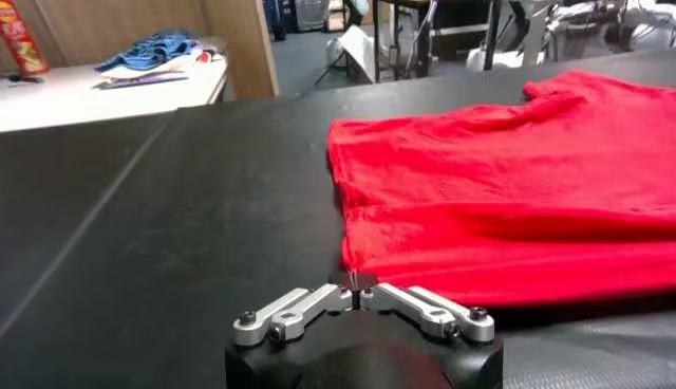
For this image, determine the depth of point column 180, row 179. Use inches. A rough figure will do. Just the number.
16
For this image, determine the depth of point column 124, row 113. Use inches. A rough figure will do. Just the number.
26
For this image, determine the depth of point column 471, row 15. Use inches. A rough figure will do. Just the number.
142
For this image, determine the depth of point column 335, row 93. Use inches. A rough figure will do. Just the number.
24
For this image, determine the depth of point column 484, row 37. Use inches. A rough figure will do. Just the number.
145
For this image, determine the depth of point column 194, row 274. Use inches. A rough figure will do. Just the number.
11
